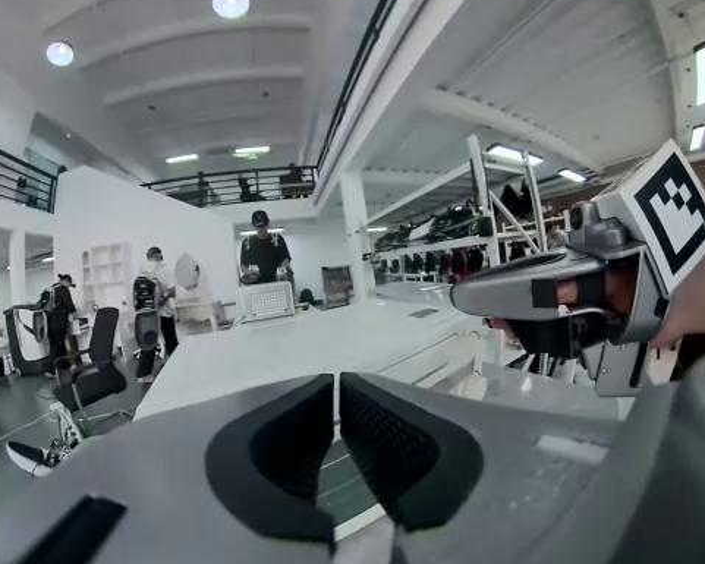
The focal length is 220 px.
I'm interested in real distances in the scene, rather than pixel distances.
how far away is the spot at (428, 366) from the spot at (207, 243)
12.9 feet.
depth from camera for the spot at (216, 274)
10.7 feet.
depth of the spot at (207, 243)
10.5 feet.
